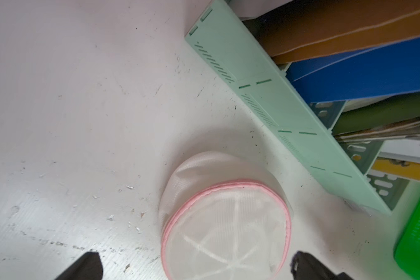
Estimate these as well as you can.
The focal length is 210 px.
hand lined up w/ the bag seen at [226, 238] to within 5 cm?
No
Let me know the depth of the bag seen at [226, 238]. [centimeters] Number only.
22.1
